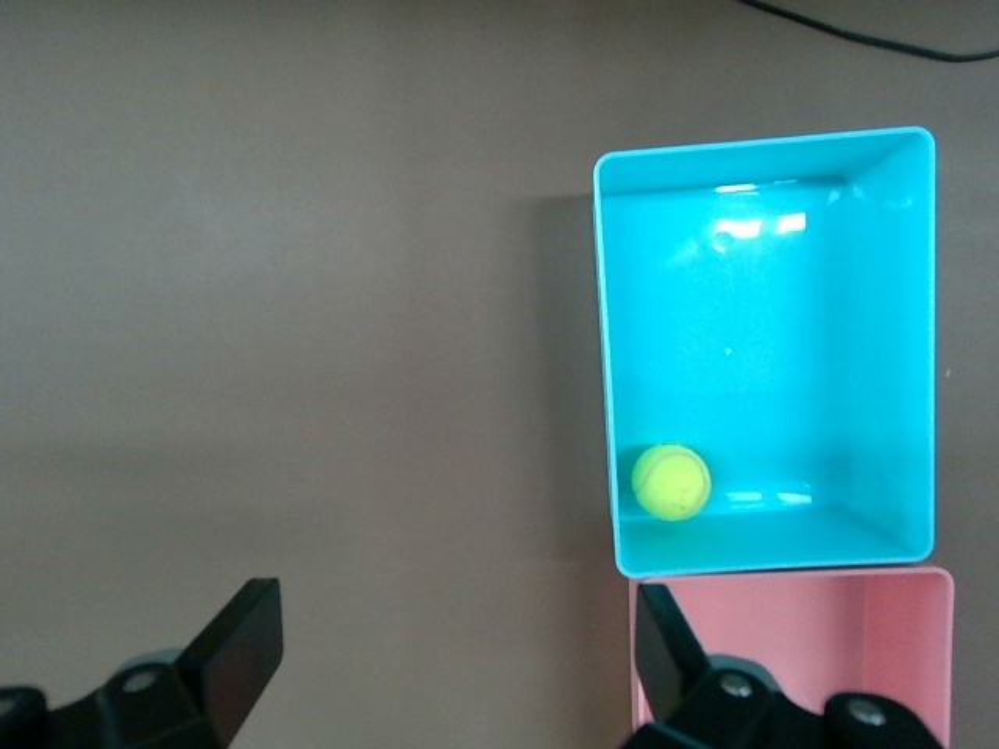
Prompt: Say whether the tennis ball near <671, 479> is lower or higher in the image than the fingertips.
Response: higher

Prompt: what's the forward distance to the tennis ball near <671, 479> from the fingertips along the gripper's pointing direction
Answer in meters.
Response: 0.321 m

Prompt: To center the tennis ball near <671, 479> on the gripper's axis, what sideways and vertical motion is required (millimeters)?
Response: right by 151 mm, down by 62 mm

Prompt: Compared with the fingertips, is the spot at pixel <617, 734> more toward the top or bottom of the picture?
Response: bottom

